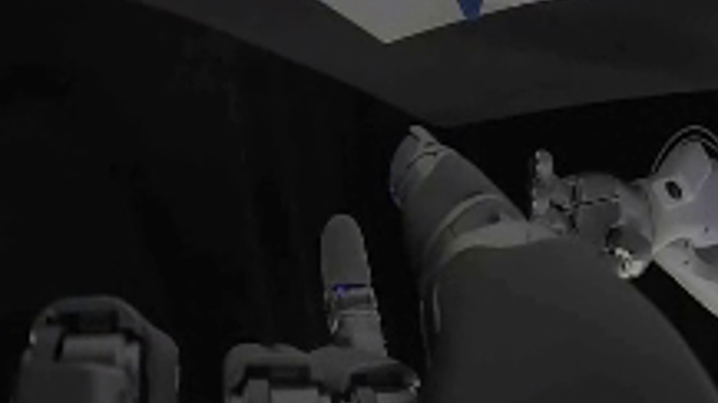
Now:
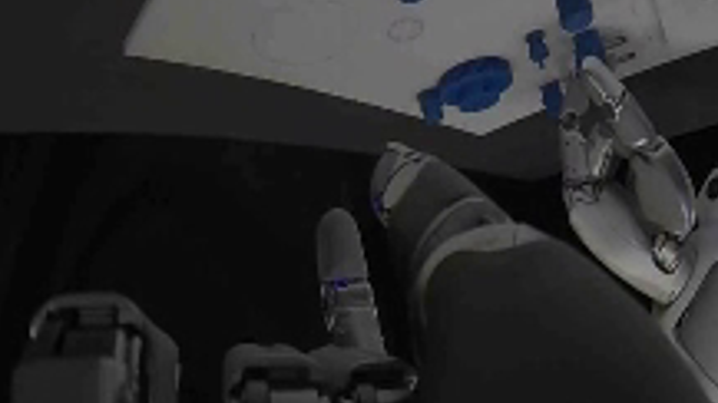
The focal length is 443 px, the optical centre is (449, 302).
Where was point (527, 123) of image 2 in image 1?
[440, 37]
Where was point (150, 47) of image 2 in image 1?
out of view
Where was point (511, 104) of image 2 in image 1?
out of view
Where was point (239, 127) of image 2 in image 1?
out of view
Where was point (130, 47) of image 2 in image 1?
out of view
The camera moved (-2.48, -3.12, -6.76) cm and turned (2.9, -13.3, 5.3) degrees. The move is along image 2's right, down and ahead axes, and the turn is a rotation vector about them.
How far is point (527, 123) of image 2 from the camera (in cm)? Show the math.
In image 1: (440, 37)
Lens distortion: too large to triangulate
Depth by eye ≈ 51.0 cm
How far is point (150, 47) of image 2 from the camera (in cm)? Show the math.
In image 1: out of view, so can't triangulate
Depth by eye ≈ 19.3 cm
